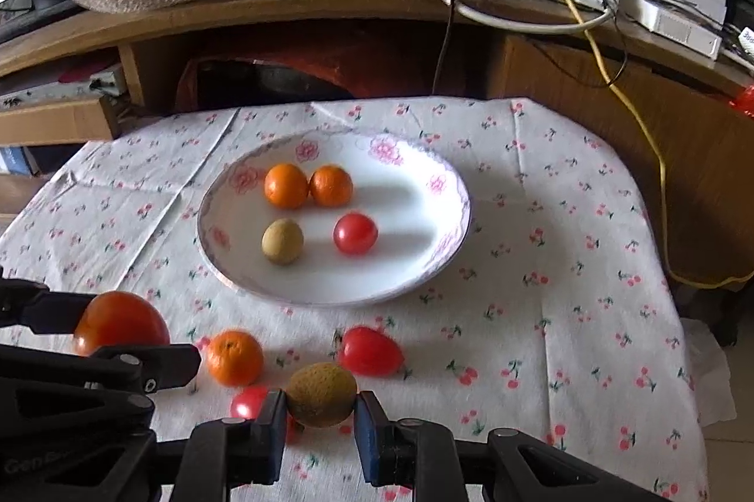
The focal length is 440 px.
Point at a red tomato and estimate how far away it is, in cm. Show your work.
Location: (368, 352)
Endpoints: (339, 346), (404, 361)
Apparent span = √((404 - 339)² + (361 - 346)²) = 67 px
Actual span ≈ 3.6 cm
Depth = focal length · actual span / apparent span = 440 · 3.6 / 67 = 23.6 cm
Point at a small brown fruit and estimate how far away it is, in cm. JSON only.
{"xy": [319, 394], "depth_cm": 13.8}
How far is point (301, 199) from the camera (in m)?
0.311
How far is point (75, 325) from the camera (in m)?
0.174
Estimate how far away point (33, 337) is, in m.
0.277
